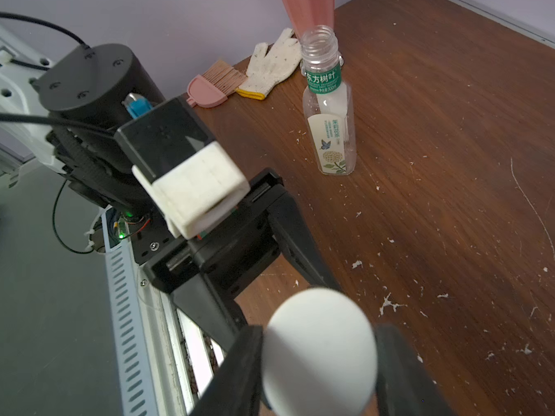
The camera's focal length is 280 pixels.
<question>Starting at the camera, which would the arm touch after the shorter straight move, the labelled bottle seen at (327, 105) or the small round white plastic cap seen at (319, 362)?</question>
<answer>the small round white plastic cap</answer>
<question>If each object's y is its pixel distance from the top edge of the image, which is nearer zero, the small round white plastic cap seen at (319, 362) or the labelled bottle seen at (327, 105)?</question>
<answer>the labelled bottle</answer>
